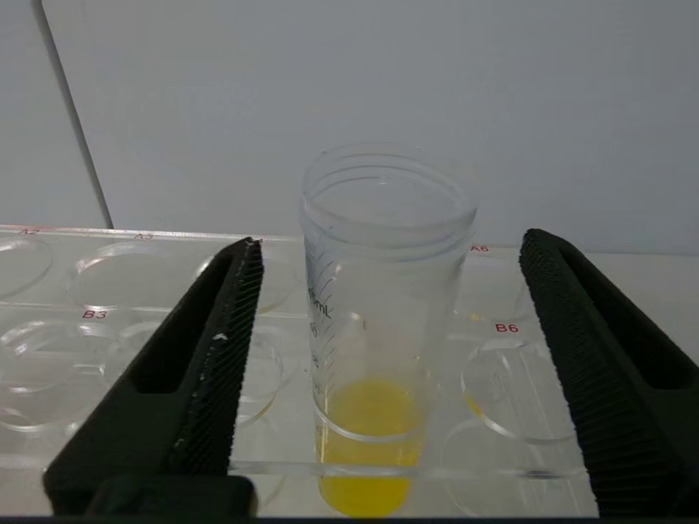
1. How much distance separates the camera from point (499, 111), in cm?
Maybe 23.1 cm.
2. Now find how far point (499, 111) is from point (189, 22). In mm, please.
Looks like 148 mm.
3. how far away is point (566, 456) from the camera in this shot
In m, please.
Point (566, 456) sits about 0.173 m away.
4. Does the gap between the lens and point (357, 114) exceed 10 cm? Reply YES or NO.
YES
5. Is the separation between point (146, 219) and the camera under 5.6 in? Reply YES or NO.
NO
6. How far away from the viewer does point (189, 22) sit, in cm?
20.8 cm, roughly.
